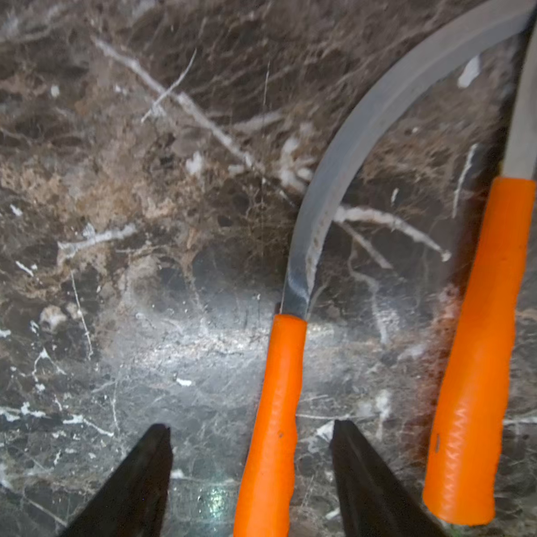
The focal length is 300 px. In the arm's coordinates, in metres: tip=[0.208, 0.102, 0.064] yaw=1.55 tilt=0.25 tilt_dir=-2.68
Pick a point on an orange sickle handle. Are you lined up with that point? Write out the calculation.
Orange sickle handle: at (475, 385)
Where the gripper would land: (266, 355)
Offset right in the image ≈ 0.089 m
Offset up in the image ≈ -0.003 m
Image right, in the arm's axes = (cos(yaw), sin(yaw)) = (cos(1.55), sin(1.55)) = (0.021, 1.000)
Image up, in the arm's axes = (-sin(yaw), cos(yaw)) = (-1.000, 0.021)
Move = offset right × image right + offset up × image up = 0.089 × (0.021, 1.000) + (-0.003) × (-1.000, 0.021) = (0.005, 0.089) m
New position = tip + move = (0.208, 0.102) + (0.005, 0.089) = (0.213, 0.191) m
Length of the move = √(0.005² + 0.089²) = 0.089 m
Lined up (within 0.02 m)? 0.089 ≥ 0.02, so no
